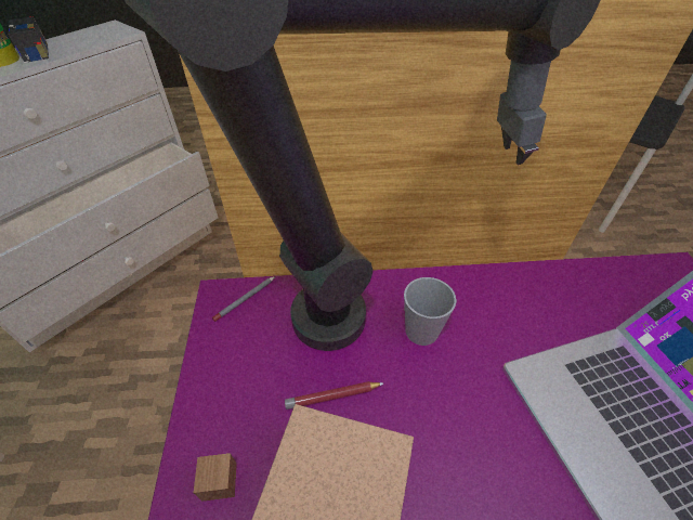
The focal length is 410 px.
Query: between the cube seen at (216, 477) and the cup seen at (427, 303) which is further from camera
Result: the cup
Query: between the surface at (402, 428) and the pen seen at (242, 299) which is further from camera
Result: the pen seen at (242, 299)
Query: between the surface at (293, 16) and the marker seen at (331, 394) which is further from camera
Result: the marker seen at (331, 394)
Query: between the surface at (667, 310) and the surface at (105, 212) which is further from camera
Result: the surface at (105, 212)
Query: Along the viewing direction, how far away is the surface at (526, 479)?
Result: 540 mm
